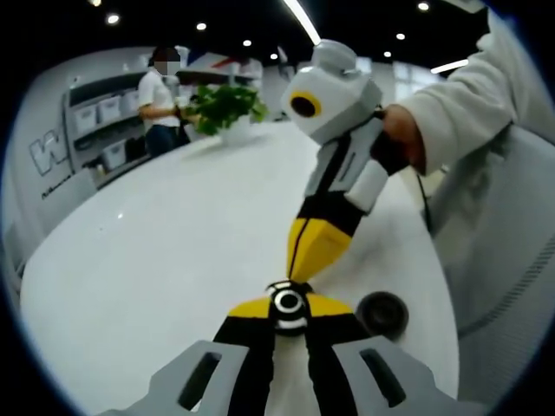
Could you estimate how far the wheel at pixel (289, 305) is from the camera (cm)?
I'd say 11.9 centimetres.
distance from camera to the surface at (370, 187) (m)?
Somewhere near 0.111 metres.
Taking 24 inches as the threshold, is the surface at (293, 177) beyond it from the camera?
No.
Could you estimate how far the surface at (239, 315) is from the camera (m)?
Close to 0.081 metres.
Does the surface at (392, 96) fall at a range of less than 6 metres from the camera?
Yes.
